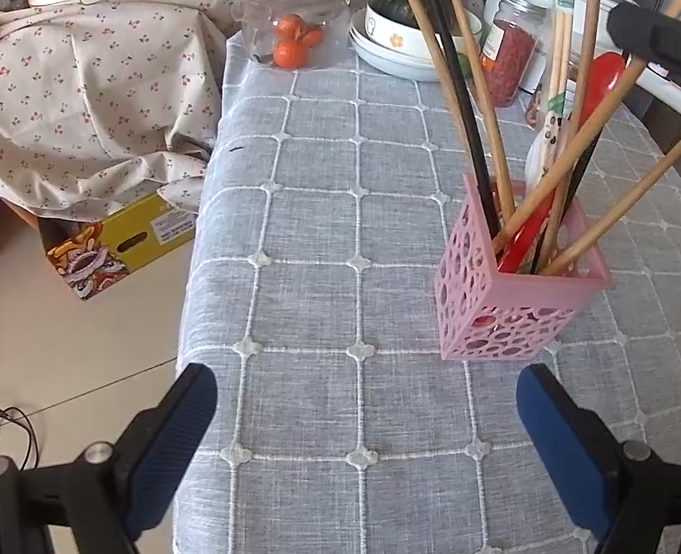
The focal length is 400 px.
- Check which of pixel column 440, row 195 and the red spoon @ column 526, row 234 is farther from the camera. Answer in a sentence.
- Pixel column 440, row 195 lies farther out.
- The black chopstick @ column 458, row 71 to the pink holder @ column 520, row 280, how far? Tell me briefly.
- ~10.3cm
- In the actual world, the counter @ column 357, row 215 is how far from the red spoon @ column 526, row 234? Tell me briefly.
- Around 15.1cm, point to point.
